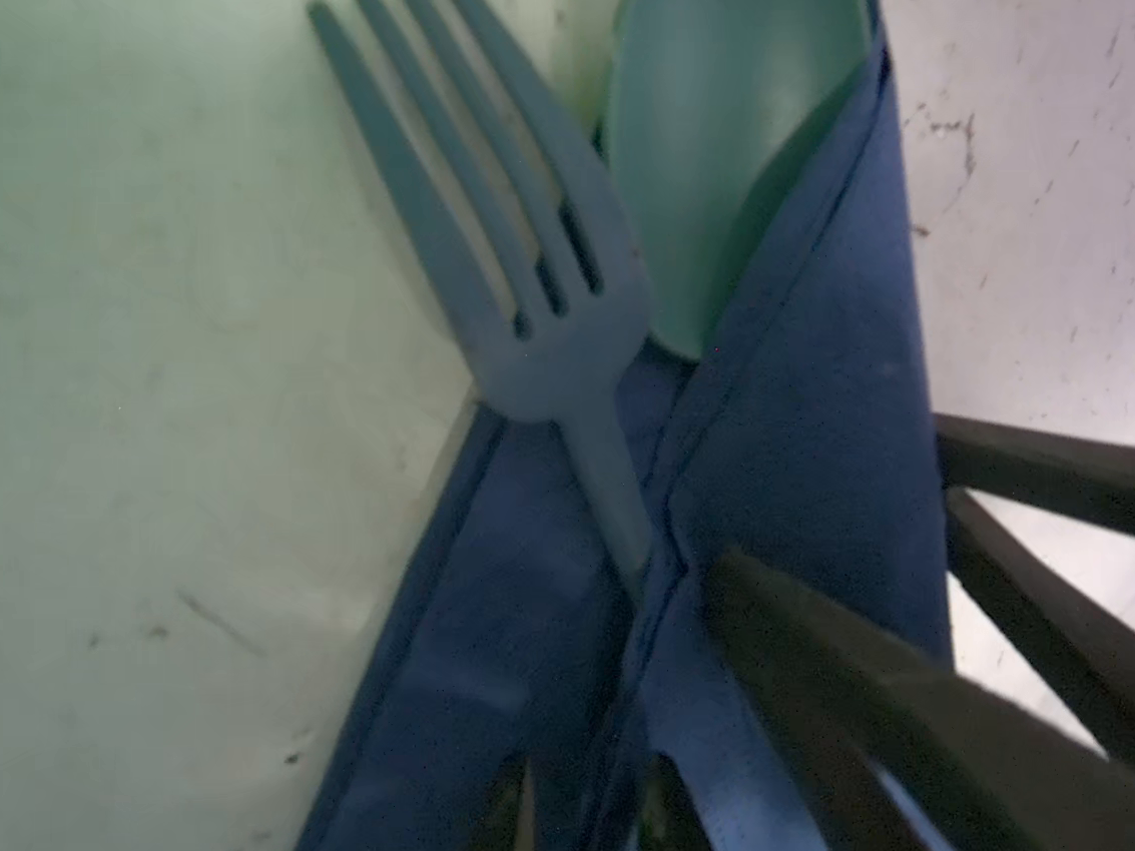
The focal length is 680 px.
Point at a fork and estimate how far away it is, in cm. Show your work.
Pixel: (548, 357)
Endpoints: (447, 315), (630, 231)
Span in the image = sqrt((630 - 447)^2 + (315 - 231)^2) = 201 px
True span: about 2.2 cm
Distance = focal length * true span / span in the image = 680 * 2.2 / 201 = 7.4 cm
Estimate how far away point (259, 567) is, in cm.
7.9
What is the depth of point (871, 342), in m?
0.099
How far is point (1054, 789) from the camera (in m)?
0.062
